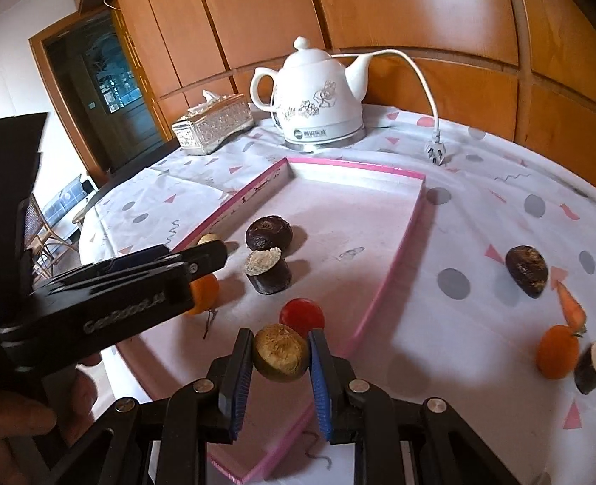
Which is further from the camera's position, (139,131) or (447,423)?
(139,131)

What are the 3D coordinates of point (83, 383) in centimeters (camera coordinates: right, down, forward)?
(-10.9, 7.0, 8.5)

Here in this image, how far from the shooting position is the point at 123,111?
3129 millimetres

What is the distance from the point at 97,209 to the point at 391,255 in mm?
662

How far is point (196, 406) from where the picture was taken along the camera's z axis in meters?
0.063

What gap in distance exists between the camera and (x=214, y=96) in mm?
548

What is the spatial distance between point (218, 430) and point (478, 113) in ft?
1.679

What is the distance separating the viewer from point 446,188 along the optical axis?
10.37 inches

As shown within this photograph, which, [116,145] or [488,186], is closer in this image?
[488,186]

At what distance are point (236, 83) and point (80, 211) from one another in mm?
1804

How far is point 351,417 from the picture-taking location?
66 millimetres

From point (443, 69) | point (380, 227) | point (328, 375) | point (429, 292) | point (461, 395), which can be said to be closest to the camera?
point (328, 375)

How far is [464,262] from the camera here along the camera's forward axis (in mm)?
195

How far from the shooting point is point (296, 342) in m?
0.102

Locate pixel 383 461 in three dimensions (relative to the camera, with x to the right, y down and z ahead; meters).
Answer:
(0.022, 0.051, 0.044)

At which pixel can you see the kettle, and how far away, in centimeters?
(320, 101), 36.1 centimeters

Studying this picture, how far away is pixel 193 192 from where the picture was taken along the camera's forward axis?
0.410m

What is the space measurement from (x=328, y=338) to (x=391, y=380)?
0.174ft
